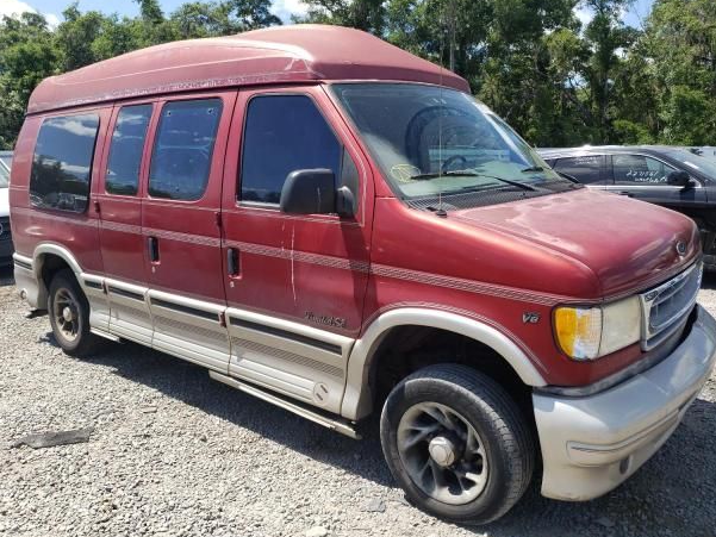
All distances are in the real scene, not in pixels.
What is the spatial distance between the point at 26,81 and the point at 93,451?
39488 millimetres

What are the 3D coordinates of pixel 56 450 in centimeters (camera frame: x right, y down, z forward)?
(-189, 114, 405)

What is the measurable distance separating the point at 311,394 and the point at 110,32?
133 feet

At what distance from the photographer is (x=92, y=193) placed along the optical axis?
4.94m

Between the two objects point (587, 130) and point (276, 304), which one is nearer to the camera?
point (276, 304)

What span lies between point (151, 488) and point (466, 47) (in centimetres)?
2704

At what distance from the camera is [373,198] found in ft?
10.6

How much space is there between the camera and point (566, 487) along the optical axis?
9.23 ft

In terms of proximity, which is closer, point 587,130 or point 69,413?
point 69,413

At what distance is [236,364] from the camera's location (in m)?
4.05

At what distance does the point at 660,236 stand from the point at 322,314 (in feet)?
5.75

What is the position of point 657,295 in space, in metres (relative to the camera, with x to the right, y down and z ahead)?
(1.38, 0.13, 2.96)

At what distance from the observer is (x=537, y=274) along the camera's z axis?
2690 millimetres

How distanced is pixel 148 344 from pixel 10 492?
1.35 m

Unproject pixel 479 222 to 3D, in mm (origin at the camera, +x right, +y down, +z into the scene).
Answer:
(560, -214, 2968)

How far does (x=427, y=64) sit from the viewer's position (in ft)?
14.0

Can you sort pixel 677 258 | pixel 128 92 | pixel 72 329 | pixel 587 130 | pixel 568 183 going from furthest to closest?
pixel 587 130
pixel 72 329
pixel 128 92
pixel 568 183
pixel 677 258

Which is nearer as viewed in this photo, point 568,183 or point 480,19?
point 568,183

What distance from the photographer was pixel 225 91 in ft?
13.1

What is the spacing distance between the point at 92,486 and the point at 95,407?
113 centimetres

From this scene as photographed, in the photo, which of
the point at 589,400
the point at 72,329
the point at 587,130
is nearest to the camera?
the point at 589,400

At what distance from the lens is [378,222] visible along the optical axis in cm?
320

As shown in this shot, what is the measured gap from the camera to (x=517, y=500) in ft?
9.84
